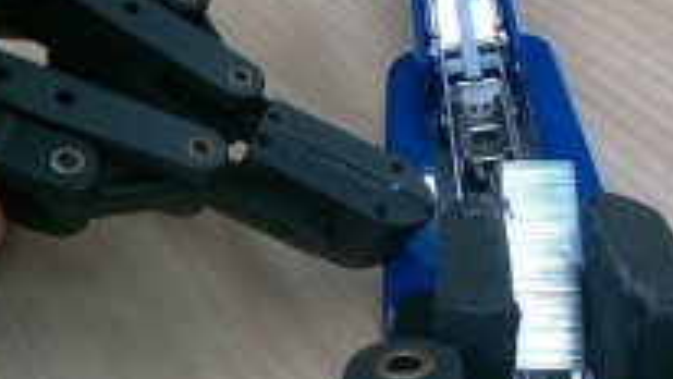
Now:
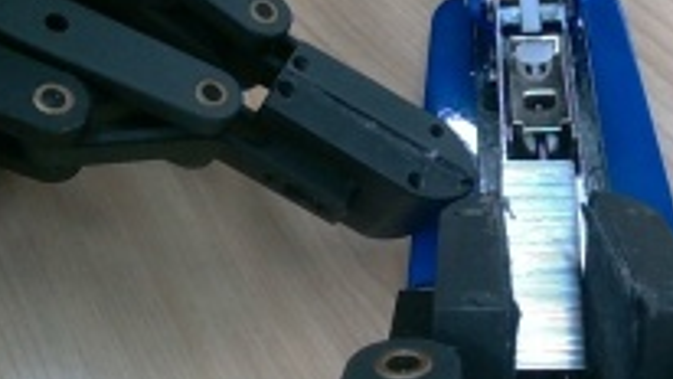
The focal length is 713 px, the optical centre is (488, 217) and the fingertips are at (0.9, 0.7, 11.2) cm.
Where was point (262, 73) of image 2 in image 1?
[242, 129]
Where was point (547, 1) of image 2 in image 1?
[485, 51]
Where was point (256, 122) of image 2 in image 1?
[240, 172]
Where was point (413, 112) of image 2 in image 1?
[376, 153]
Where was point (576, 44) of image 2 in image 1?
[514, 85]
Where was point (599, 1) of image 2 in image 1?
[532, 48]
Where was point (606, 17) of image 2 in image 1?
[539, 61]
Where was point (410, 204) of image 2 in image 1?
[379, 233]
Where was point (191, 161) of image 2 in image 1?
[183, 210]
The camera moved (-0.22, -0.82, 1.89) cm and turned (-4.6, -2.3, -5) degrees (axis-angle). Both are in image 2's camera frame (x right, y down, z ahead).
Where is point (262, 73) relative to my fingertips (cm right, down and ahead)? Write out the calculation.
Same point in image 1: (242, 129)
Lens distortion: small
Without the rotation = (242, 129) rotated by (4.6, 2.3, 5) degrees = (281, 52)
Disparity in y = 52 - 73 = -21 px
Pixels from centre = 52 - 217 = -165 px
Depth = (focal length * move down - pixels from centre * move ahead) / disparity = (713 * (-0.82) - (-165) * 1.89) / (-21) = (-584.66 - (-311.85)) / (-21) = -272.81 / (-21) = 13.0 cm
Right of the camera = (x - centre x) * depth / focal length = (262 - 488) * 13.0 / 713 = -4.1 cm
Down from the camera = (y - centre y) * depth / focal length = (73 - 217) * 13.0 / 713 = -2.6 cm
From the fingertips = (right, down, depth) - fingertips = (-4.1, -2.6, 13.0) - (0.9, 0.7, 11.2) = (-5.0, -3.3, 1.8) cm
Is that point where the fingertips would close? no
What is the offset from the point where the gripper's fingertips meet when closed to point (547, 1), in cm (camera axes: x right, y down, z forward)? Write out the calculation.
Same point in image 1: (485, 51)
Lens distortion: small
Without the rotation = (485, 51) rotated by (4.6, 2.3, 5) degrees = (531, -9)
Disparity in x = 531 - 547 = -16 px
Pixels from centre = 531 - 488 = 43 px
Depth = (focal length * move right - pixels from centre * move ahead) / disparity = (713 * (-0.22) - 43 * 1.89) / (-16) = (-156.86 - 81.27) / (-16) = -238.13 / (-16) = 14.9 cm
Right of the camera = (x - centre x) * depth / focal length = (547 - 488) * 14.9 / 713 = 1.2 cm
Down from the camera = (y - centre y) * depth / focal length = (1 - 217) * 14.9 / 713 = -4.5 cm
From the fingertips = (right, down, depth) - fingertips = (1.2, -4.5, 14.9) - (0.9, 0.7, 11.2) = (0.3, -5.2, 3.7) cm
Is that point where the fingertips would close? no
